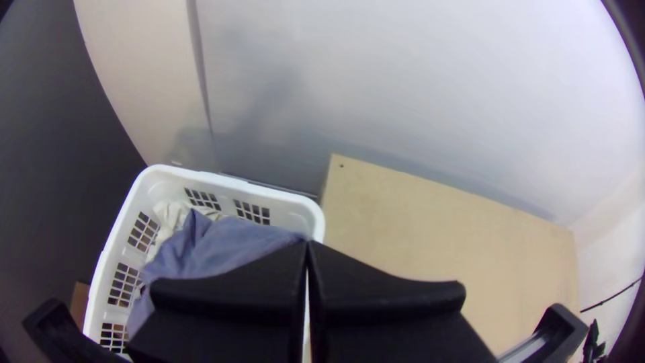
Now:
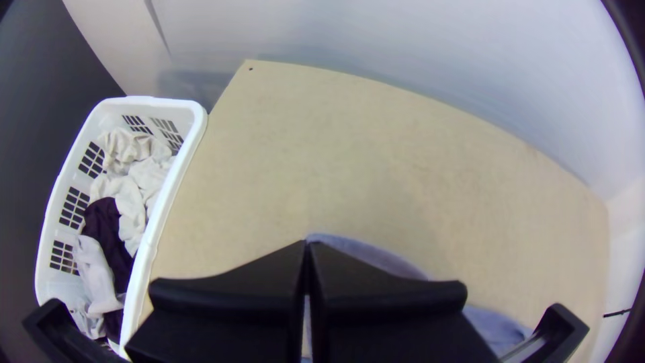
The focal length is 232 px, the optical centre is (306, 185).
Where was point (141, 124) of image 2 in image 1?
[211, 200]
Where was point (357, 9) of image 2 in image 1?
[416, 117]
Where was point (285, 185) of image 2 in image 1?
[397, 267]
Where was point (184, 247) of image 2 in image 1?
hidden
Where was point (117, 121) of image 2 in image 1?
[172, 191]
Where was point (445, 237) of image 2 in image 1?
[477, 282]
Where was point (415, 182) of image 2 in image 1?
[460, 252]
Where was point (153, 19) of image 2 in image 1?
[201, 73]
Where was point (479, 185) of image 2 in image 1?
[490, 246]
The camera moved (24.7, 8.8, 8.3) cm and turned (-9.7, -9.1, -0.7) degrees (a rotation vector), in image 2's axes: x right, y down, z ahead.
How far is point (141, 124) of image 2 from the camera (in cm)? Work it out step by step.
Match in image 1: (211, 200)
Lens distortion: too large to triangulate
Depth ≈ 41.3 cm
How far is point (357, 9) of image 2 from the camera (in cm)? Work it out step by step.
Match in image 1: (416, 117)
Lens distortion: too large to triangulate
Depth ≈ 33.2 cm
